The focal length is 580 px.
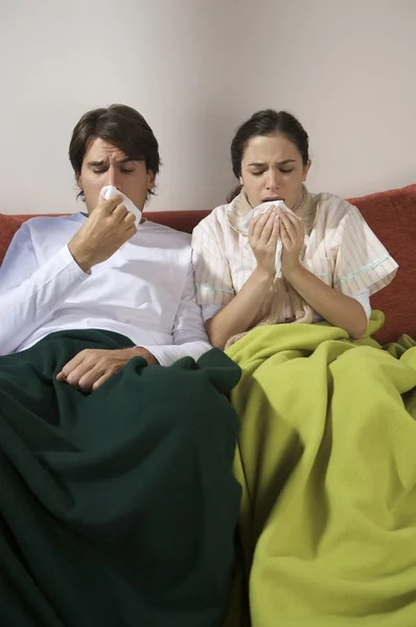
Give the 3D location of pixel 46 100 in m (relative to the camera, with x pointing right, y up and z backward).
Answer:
(-0.43, 0.56, -1.53)

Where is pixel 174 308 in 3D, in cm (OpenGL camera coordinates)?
(-8, 1, -128)

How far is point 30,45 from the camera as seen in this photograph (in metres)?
1.50

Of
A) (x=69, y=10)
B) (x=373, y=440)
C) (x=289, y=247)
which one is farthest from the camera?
(x=69, y=10)

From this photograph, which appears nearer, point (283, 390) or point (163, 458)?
point (163, 458)

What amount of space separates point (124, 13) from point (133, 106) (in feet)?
0.76

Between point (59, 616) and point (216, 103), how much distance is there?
4.37 feet

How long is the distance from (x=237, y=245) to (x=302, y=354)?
1.19ft

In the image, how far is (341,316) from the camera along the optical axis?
1189mm

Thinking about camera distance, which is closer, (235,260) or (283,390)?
(283,390)

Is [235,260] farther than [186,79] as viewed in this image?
No

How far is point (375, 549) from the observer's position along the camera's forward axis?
718 millimetres

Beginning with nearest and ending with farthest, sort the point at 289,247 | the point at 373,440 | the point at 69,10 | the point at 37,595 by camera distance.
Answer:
the point at 37,595, the point at 373,440, the point at 289,247, the point at 69,10

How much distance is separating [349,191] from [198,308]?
0.66 meters

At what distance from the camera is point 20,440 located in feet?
2.30

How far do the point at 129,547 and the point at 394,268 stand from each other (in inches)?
33.0

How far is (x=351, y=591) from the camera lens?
68cm

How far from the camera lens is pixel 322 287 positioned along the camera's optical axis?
1.19m

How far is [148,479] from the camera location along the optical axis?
690 mm

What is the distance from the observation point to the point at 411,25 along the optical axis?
1606 mm

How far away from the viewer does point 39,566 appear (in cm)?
64

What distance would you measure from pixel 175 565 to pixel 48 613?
0.50 ft

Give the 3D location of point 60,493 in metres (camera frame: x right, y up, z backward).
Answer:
(-0.17, -0.21, -0.68)
